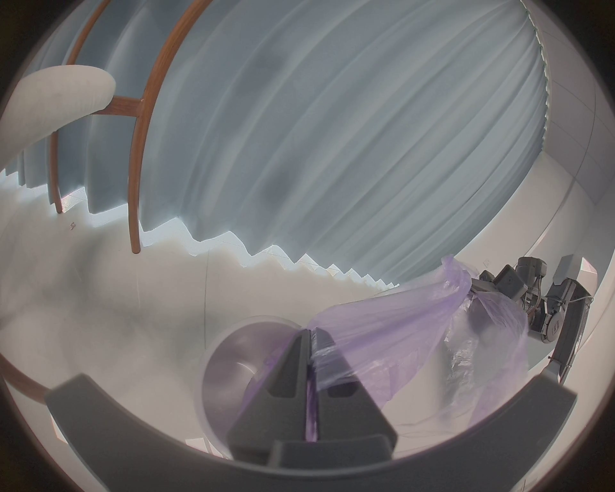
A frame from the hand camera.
**Which is closer to where the photo was taken from, the spot at (168, 311) or the spot at (186, 373)?**
The spot at (186, 373)

**Can you tell me which is farther away, the spot at (430, 261) or the spot at (217, 180)?**
The spot at (430, 261)

**Estimate how far the spot at (358, 257) lies from the spot at (430, 261) in the physical scene. I need it in centimeters. Spell it out.**
Eighty-five centimetres

**Quick one: depth of the spot at (335, 124), in centimeters? Spell it out.**
Thirty-five centimetres

**Q: distance between the spot at (168, 311) and the spot at (335, 124), in centimeters? Spell it out.**
Sixty-three centimetres

**Please identify which of the spot at (175, 135) and the spot at (358, 257) is nearest the camera.**
The spot at (175, 135)

